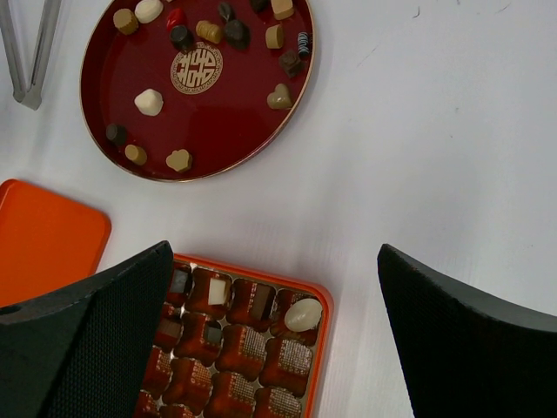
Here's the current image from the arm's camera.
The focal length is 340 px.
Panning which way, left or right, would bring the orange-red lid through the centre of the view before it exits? left
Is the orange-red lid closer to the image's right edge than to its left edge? no
